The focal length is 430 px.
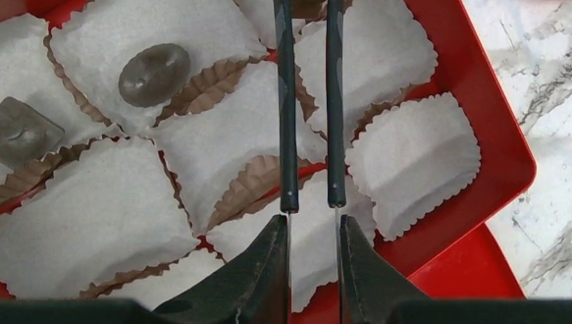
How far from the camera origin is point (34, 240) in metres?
0.212

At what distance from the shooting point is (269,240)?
0.117 meters

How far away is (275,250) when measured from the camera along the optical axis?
108 mm

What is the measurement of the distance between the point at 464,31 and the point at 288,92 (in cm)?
10.8

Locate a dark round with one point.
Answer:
(154, 76)

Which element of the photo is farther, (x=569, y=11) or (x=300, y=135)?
(x=569, y=11)

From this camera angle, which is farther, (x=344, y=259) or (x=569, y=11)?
(x=569, y=11)

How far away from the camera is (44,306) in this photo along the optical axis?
0.117 feet

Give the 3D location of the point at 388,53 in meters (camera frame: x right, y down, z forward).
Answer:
(0.056, -0.059, 0.229)

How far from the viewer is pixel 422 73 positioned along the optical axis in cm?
22.8

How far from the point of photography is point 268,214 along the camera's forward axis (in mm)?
243

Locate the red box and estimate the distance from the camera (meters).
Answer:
(494, 141), 0.230 meters

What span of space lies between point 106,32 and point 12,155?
0.070 meters

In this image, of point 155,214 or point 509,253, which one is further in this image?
point 509,253

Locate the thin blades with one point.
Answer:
[284,78]

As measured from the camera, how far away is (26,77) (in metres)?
0.206

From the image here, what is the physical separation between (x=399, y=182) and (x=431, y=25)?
3.70 inches

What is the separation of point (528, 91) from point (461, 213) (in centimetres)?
11.2

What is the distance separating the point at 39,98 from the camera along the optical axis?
209 millimetres

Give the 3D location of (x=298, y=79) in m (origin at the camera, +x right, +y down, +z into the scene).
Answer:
(0.007, -0.043, 0.224)
